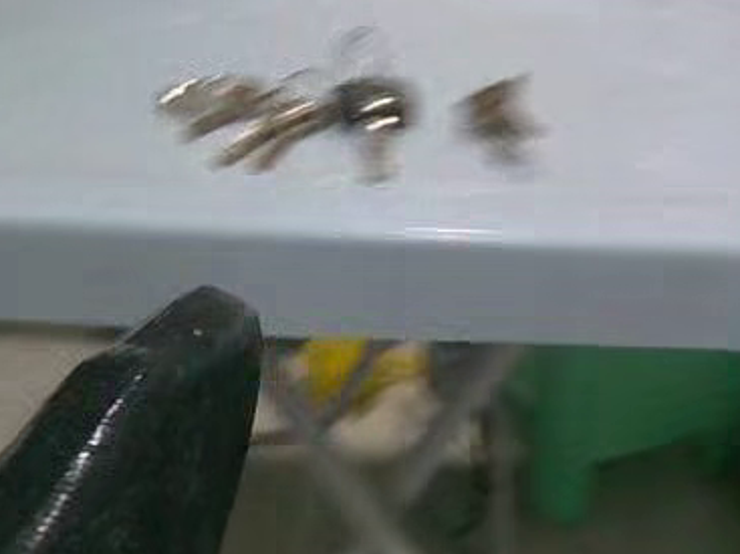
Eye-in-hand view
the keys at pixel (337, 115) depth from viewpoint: 33.3 centimeters.
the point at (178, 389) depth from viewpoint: 7.7 centimeters.
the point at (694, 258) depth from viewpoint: 25.7 centimeters.
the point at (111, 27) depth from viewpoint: 45.2 centimeters.
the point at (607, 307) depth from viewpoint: 26.7 centimeters.
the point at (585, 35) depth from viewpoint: 44.9 centimeters.
